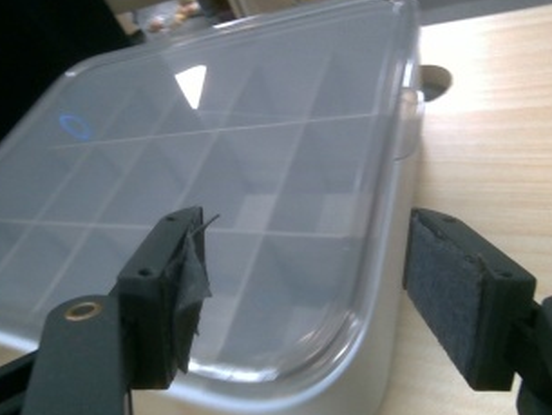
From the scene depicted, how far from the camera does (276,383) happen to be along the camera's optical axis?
12.0 centimetres

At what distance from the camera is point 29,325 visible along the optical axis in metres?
0.18

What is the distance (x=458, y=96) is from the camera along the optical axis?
279mm

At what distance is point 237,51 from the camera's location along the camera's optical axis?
0.971 ft

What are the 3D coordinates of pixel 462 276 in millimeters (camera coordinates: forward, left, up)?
(77, -36, -13)

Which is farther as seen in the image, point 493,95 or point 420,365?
point 493,95

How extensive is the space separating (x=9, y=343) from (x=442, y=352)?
0.20 metres

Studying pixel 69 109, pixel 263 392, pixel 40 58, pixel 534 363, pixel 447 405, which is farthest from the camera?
pixel 40 58

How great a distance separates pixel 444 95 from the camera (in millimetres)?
286

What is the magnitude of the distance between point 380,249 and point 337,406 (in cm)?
5.6

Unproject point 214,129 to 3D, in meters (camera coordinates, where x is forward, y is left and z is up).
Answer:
(0.263, 0.041, 0.052)

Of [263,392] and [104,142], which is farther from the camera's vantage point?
[104,142]

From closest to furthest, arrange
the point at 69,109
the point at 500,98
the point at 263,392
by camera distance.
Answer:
the point at 263,392 < the point at 500,98 < the point at 69,109

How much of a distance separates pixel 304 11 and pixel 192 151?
12.8 centimetres

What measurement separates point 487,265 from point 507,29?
0.997ft

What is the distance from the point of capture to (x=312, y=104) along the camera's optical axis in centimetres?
24.1

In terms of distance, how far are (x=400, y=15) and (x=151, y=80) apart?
20.2 cm

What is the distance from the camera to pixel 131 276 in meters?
0.07

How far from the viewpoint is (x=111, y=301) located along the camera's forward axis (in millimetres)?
67

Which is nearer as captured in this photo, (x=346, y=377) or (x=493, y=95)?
(x=346, y=377)

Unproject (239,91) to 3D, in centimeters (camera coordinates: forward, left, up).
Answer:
(27.6, 2.5, 8.1)

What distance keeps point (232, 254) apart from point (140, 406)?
11.4cm

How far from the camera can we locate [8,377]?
2.45 inches
